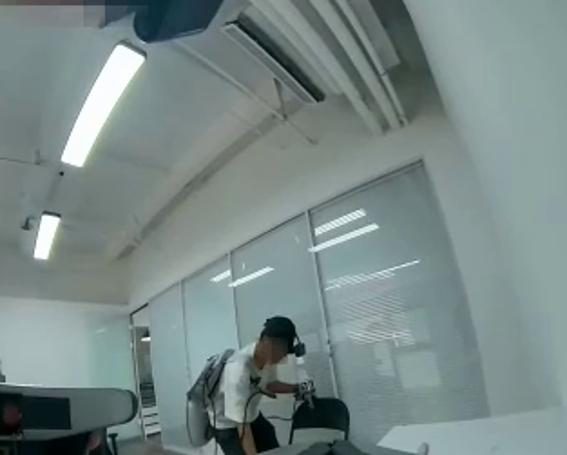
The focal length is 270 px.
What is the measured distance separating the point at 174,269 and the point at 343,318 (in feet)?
8.763

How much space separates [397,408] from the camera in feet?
4.829

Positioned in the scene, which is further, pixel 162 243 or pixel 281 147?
pixel 162 243

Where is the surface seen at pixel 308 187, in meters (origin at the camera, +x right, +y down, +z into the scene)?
(0.220, -0.359, 2.524)

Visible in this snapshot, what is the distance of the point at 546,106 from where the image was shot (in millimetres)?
371

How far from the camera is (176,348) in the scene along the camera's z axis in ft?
10.932

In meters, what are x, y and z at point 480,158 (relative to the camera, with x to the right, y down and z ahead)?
(0.954, -0.403, 1.198)

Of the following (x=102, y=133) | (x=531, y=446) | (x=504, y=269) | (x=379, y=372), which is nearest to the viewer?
(x=531, y=446)

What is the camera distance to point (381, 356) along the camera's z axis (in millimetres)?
1670

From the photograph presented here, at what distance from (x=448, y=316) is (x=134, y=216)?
13.524ft

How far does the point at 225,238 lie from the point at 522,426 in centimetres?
302.7

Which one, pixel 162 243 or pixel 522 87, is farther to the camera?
pixel 162 243

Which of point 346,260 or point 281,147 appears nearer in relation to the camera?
point 346,260

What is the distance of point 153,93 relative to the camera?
7.926 feet

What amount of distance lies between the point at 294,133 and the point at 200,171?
3.748 feet

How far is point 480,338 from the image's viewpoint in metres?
1.284

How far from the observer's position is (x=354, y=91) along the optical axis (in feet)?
6.048

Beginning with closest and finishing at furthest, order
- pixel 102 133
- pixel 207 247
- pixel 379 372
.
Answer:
pixel 379 372, pixel 102 133, pixel 207 247

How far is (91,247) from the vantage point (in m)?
4.441

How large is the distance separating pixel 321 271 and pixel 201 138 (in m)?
1.947

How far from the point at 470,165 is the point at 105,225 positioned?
457.8 cm

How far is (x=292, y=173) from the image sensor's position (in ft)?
8.888

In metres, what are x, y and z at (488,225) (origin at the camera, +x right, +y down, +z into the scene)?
(1.257, -0.082, 1.458)
